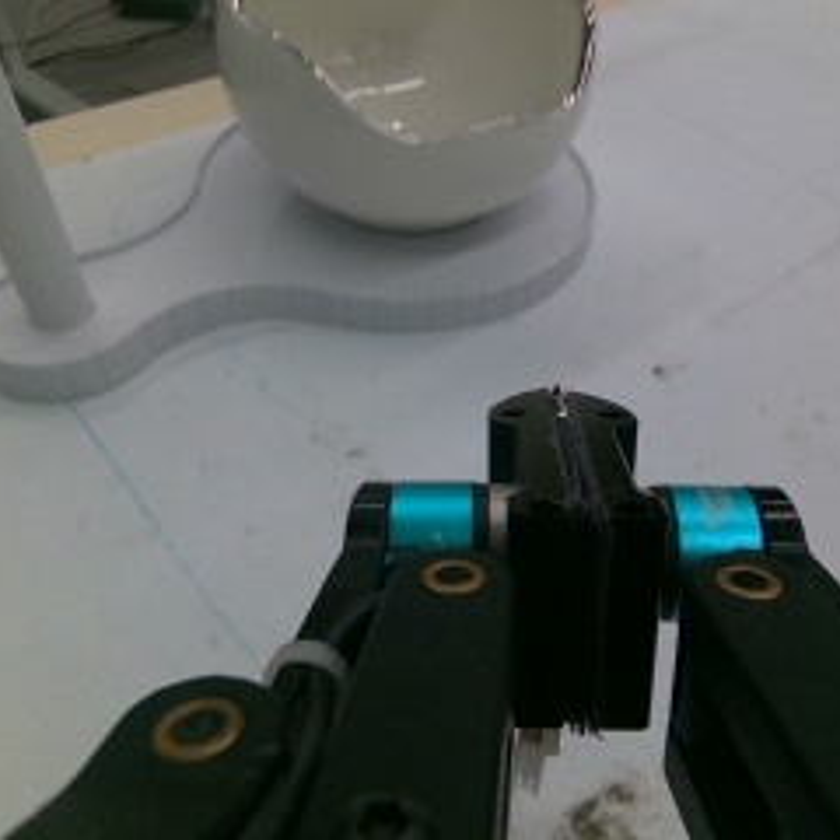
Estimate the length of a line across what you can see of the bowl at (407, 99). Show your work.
Real size ~ 11.7 cm
Opposite edges: (239, 115), (579, 115)
Size in the image = 579 - 239 = 340 px
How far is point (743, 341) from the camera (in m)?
0.296
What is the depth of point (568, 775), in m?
0.182
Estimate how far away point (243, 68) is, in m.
0.245
